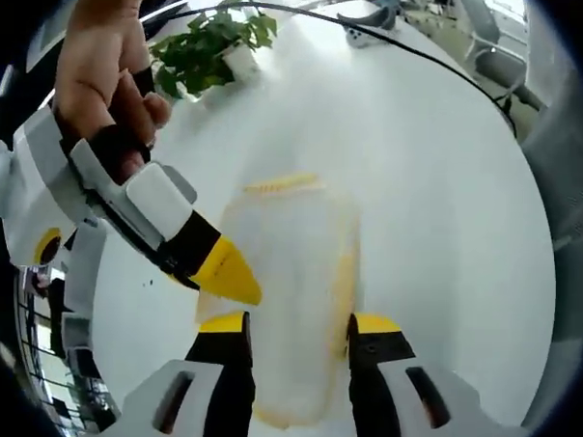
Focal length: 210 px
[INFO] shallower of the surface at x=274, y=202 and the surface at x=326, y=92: the surface at x=274, y=202
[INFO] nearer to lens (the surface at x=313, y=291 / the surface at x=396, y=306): the surface at x=396, y=306
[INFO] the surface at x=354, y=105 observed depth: 261 millimetres
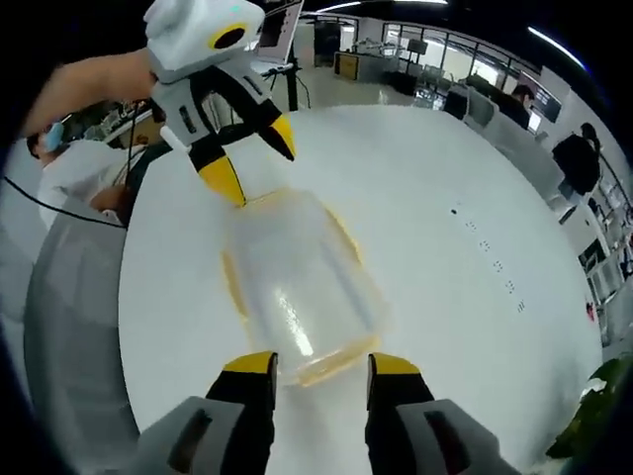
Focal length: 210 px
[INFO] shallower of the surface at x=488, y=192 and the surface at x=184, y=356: the surface at x=184, y=356
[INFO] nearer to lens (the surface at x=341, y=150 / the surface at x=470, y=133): the surface at x=341, y=150
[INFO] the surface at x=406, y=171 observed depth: 360 millimetres
